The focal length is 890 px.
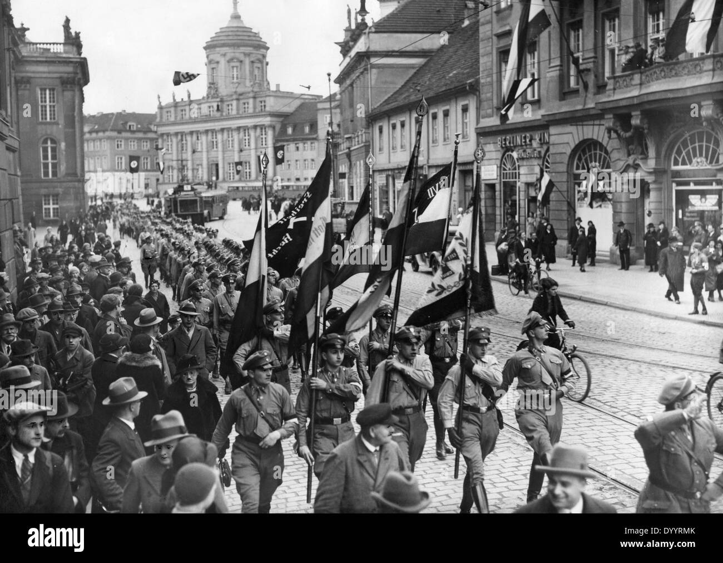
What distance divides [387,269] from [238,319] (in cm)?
163

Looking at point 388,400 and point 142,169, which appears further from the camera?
point 142,169

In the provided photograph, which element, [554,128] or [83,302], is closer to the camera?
[83,302]

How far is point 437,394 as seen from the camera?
9758 mm

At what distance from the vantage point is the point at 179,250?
74.2 feet

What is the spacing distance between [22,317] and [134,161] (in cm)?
3641

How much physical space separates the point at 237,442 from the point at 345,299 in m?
15.1

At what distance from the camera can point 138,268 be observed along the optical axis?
32969mm

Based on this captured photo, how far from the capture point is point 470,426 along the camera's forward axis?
25.0 ft

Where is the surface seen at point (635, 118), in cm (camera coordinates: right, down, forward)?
(781, -464, 2541)

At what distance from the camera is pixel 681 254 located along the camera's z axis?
19.6 metres

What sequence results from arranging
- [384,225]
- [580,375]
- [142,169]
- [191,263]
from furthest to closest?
[142,169] → [384,225] → [191,263] → [580,375]

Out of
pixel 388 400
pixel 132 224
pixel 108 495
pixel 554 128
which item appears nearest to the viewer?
pixel 108 495

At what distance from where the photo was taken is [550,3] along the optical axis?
1075 inches

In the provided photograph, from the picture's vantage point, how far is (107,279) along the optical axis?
1513cm

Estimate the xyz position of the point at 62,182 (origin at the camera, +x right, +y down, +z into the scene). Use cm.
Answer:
(-1012, -333, 3012)

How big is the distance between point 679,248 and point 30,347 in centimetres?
1488

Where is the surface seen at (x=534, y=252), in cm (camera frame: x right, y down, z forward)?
(485, -81, 2502)

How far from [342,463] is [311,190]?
4.06 metres

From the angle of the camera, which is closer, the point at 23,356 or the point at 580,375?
the point at 23,356

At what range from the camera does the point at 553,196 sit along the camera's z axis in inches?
1174

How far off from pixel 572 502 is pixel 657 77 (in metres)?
21.4
